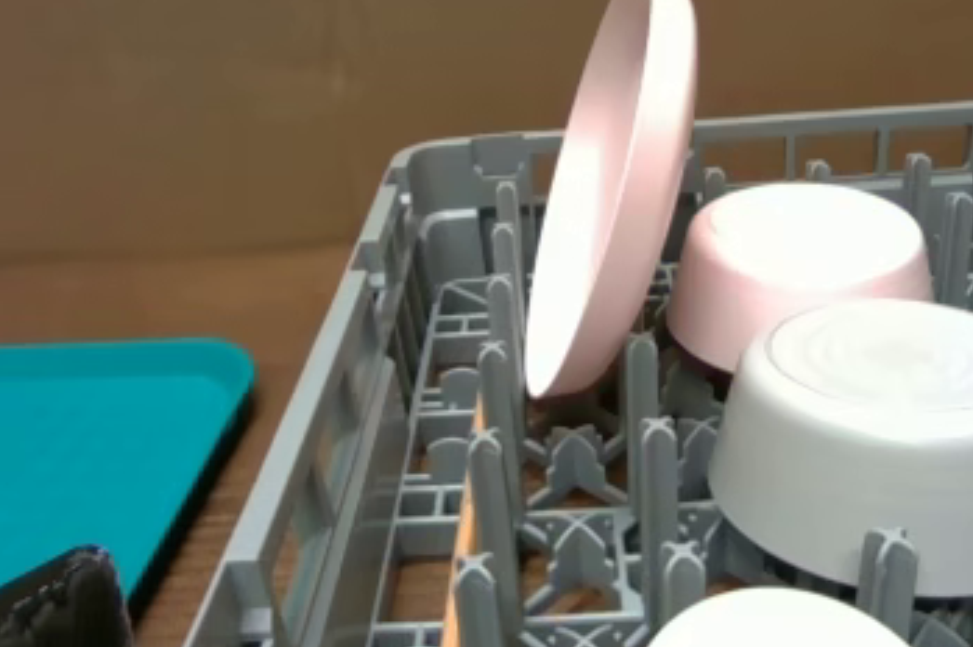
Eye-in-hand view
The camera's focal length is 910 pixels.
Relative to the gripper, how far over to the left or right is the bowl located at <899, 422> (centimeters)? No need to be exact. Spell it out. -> right: nine centimetres
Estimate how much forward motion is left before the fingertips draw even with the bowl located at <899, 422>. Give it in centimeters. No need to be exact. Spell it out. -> fourteen centimetres
